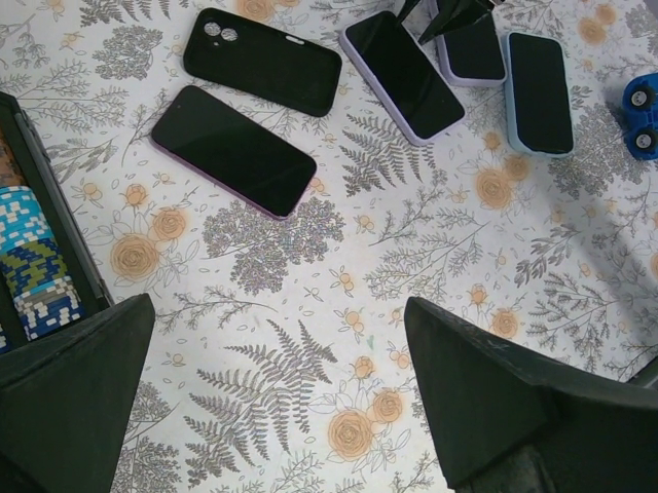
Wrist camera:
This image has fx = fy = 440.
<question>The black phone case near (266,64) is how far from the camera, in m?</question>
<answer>It's roughly 0.44 m from the lens.</answer>
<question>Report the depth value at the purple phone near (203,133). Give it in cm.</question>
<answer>About 40 cm from the camera.</answer>
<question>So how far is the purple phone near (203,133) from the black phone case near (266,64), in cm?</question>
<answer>It comes to 10 cm.</answer>
